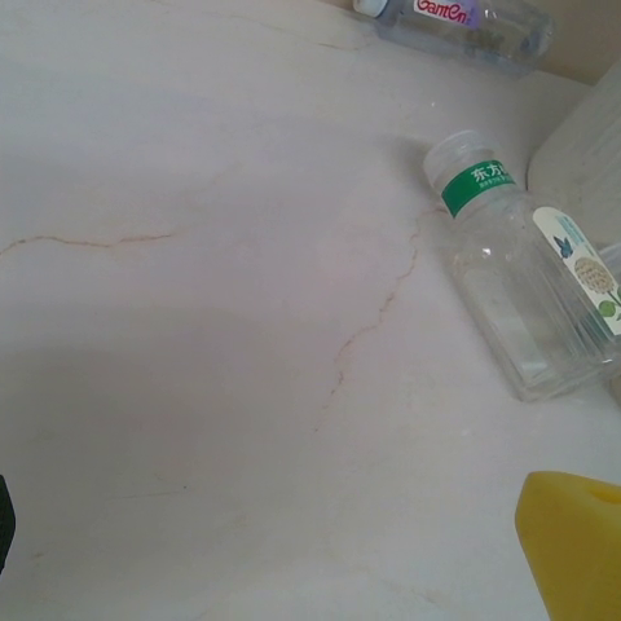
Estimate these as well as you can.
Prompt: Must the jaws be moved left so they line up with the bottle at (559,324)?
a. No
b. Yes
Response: a

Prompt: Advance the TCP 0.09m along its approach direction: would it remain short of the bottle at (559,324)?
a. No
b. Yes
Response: b

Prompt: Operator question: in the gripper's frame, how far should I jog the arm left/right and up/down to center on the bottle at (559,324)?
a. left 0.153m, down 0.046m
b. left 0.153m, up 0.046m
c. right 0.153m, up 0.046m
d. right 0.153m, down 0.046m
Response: d

